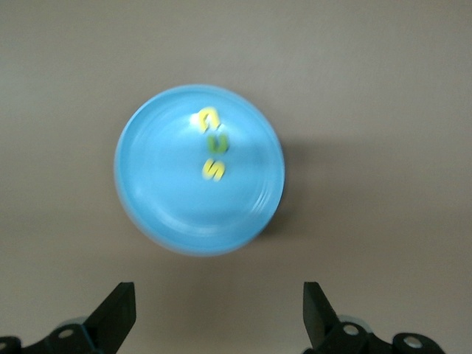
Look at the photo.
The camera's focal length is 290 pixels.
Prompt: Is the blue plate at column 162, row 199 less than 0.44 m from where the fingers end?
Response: Yep

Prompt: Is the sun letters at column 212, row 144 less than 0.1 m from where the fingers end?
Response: Nope

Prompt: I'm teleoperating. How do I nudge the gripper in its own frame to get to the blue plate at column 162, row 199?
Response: 0.085 m left; 0.021 m up; 0.196 m forward

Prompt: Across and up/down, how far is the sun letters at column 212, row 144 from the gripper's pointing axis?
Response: 0.020 m left; 0.088 m up

